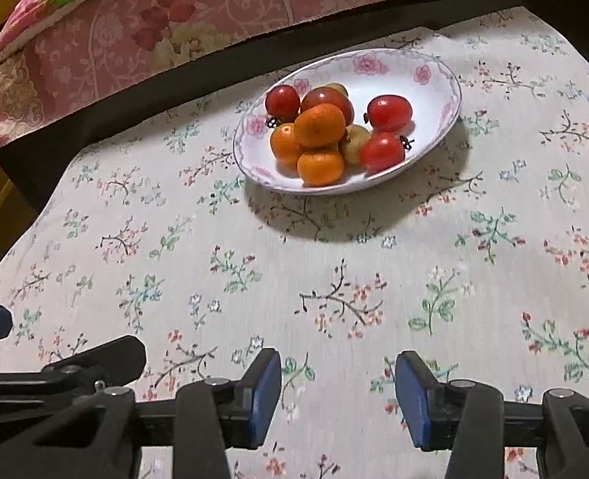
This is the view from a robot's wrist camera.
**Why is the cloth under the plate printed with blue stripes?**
It isn't striped; it has a floral print.

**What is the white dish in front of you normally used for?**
Holding or serving food.

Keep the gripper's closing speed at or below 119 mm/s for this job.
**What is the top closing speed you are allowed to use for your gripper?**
My gripper may close at no more than 119 mm/s.

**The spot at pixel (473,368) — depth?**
Approx. 0.213 m

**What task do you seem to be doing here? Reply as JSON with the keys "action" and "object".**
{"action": "reach toward and pick up", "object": "small round tomato-like items on the plate"}

